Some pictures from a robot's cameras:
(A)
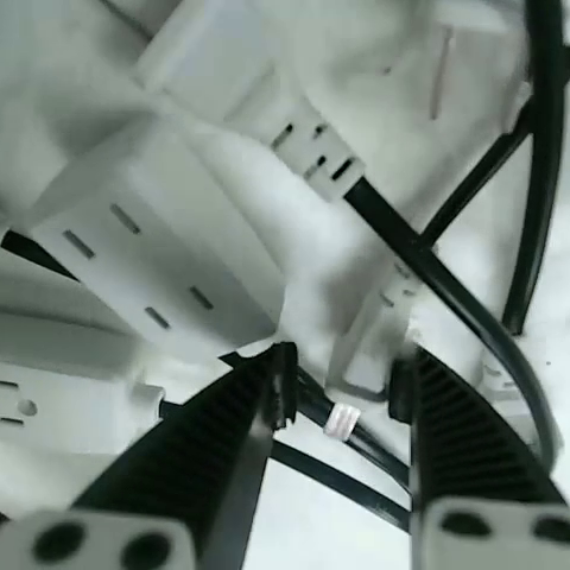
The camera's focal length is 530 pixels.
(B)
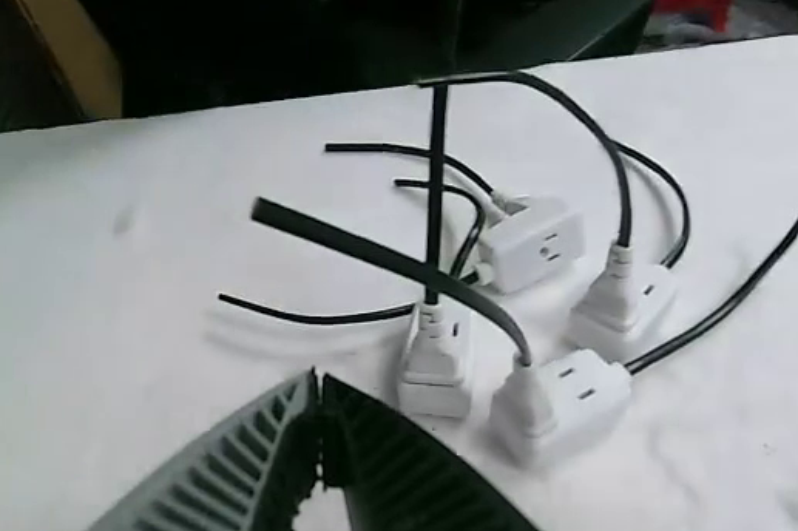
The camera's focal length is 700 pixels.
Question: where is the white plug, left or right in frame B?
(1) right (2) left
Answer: 1

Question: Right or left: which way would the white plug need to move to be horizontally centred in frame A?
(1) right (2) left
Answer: 1

